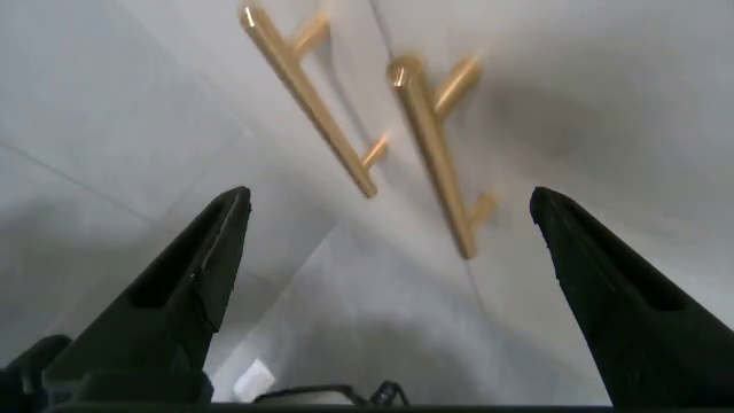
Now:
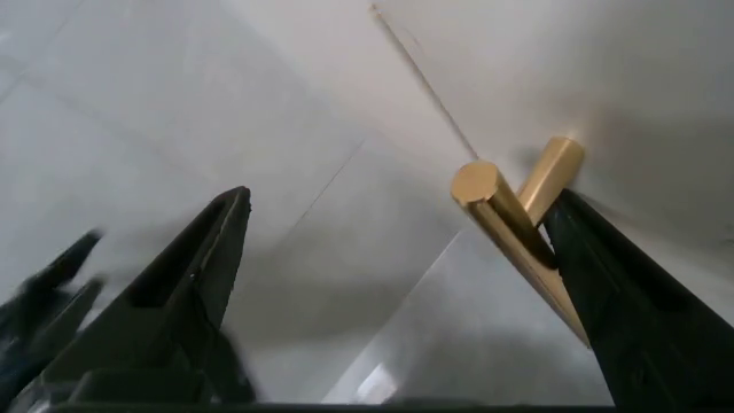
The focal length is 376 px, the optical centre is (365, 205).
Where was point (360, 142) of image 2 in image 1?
[237, 134]
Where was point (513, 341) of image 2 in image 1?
[383, 324]
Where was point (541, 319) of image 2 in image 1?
[407, 302]
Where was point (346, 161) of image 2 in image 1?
[222, 153]
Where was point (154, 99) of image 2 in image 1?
out of view
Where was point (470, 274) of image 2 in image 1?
[346, 265]
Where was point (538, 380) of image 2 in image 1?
[403, 357]
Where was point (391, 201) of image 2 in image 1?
[269, 194]
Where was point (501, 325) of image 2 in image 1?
[373, 310]
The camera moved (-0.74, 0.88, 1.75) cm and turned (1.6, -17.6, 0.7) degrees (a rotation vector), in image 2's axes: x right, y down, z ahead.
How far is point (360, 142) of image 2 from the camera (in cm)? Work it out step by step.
In image 1: (237, 134)
Lens distortion: small
Without the rotation = (237, 134) rotated by (-1.6, 17.6, -0.7) degrees = (357, 149)
Shift in y = 149 - 142 = 7 px, too small to triangulate
Estimated depth ≈ 64.4 cm
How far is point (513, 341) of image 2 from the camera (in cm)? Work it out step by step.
In image 1: (383, 324)
Lens distortion: small
Without the rotation = (383, 324) rotated by (-1.6, 17.6, -0.7) degrees = (507, 343)
Shift in x = 507 - 513 = -6 px, too small to triangulate
Estimated depth ≈ 74.5 cm
